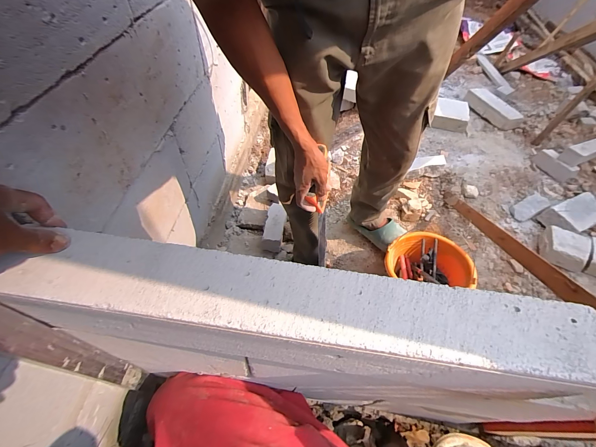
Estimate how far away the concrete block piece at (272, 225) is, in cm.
111.0
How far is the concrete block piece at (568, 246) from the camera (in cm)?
102.0
